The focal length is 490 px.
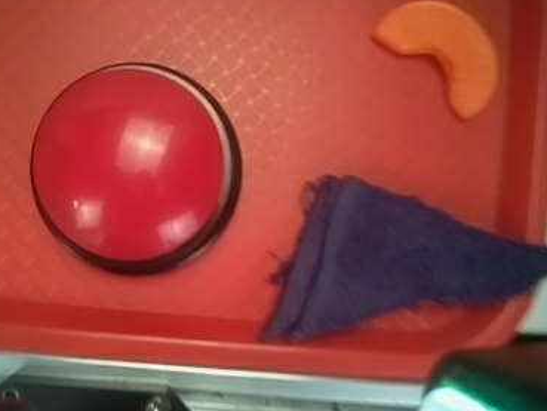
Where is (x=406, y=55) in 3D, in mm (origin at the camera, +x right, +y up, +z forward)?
(61, 68, 232)

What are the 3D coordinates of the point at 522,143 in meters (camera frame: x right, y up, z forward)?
(0.115, 0.029, 0.232)

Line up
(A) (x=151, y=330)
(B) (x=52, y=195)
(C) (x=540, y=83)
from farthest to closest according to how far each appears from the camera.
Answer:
(C) (x=540, y=83) → (A) (x=151, y=330) → (B) (x=52, y=195)

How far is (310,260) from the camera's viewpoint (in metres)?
0.210

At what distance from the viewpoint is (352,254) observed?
210mm

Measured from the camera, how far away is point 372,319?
21.7 centimetres

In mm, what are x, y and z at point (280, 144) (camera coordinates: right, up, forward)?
(3, 27, 221)

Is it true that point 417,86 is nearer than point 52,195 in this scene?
No

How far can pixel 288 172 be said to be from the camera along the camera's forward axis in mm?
221

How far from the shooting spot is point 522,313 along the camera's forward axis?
0.740 ft

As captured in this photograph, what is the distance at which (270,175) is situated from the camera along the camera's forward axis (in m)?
0.220

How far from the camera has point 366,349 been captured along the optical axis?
212mm

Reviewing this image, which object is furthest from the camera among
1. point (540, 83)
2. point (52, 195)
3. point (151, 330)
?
point (540, 83)

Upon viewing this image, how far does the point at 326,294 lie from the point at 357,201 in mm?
42

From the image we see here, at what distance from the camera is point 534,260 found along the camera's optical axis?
220mm

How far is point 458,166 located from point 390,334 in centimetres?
8.4

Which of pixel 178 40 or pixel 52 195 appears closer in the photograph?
pixel 52 195

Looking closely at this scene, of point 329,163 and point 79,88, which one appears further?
point 329,163

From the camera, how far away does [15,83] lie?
207 mm

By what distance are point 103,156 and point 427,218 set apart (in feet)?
0.452

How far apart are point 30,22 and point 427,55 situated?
0.585 feet

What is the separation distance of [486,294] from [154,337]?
148 millimetres
